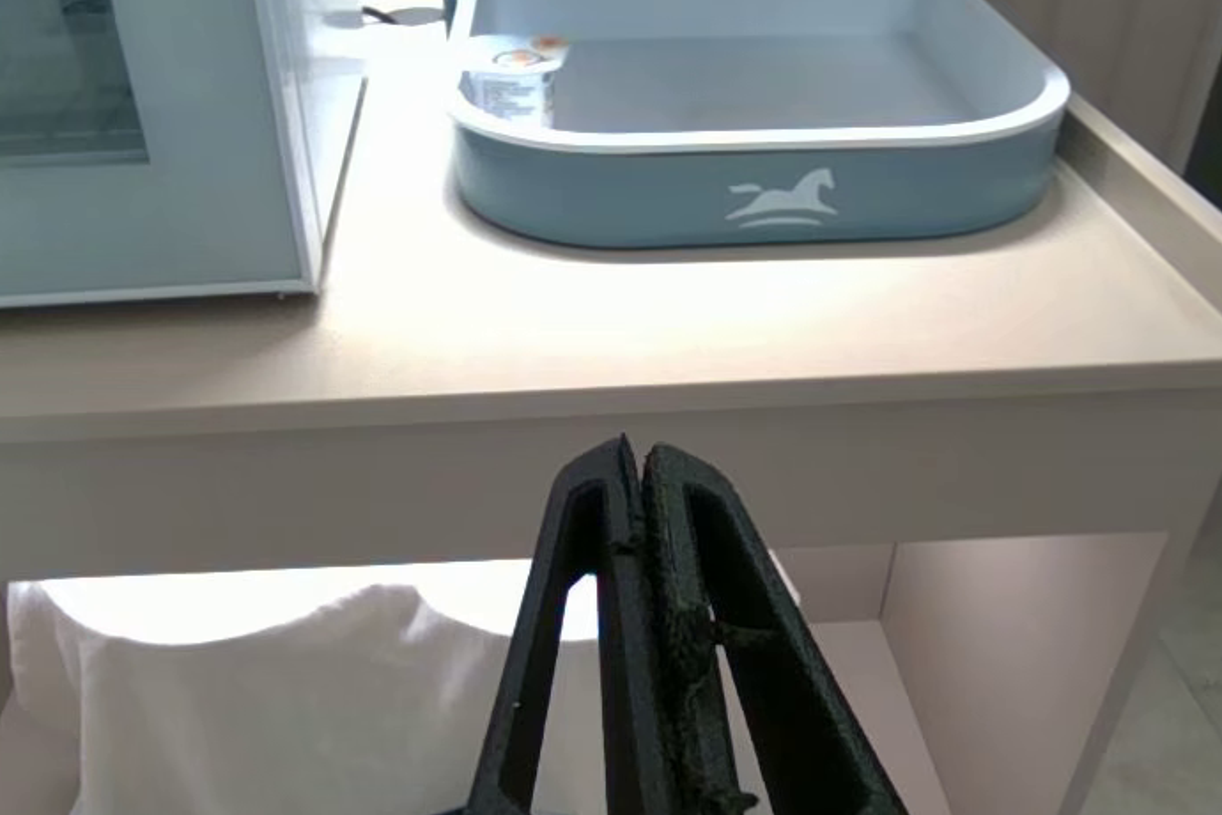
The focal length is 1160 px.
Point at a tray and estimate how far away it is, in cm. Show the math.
Position in the image: (850, 147)
Endpoints: (454, 114), (1068, 94)
Apparent size = √((1068 - 454)² + (114 - 94)²) = 614 px
Real size ≈ 32.0 cm
Distance from the camera = focal length · real size / apparent size = 1160 · 32.0 / 614 = 60.5 cm
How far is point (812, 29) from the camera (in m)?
0.841
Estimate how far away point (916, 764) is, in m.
0.950
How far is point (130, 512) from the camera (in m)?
0.536
